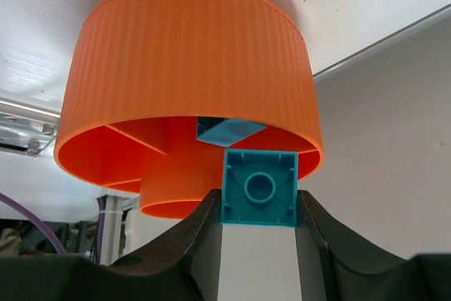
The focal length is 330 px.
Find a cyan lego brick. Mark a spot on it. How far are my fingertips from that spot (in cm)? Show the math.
Where the fingertips would meet: pixel (259, 192), depth ~ 14.9 cm
Cyan lego brick: pixel (260, 182), depth ~ 14.8 cm
Ahead = object depth - fingertip depth = 14.8 - 14.9 = -0.1 cm
Right of the fingertips ~ 0.1 cm
Down from the fingertips ~ -0.4 cm
Distance = sqrt(ahead**2 + right**2 + down**2) = sqrt((-0.1)**2 + 0.1**2 + (-0.4)**2) = 0.4 cm
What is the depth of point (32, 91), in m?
0.28
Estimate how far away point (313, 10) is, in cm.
20.8
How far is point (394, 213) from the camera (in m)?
0.28
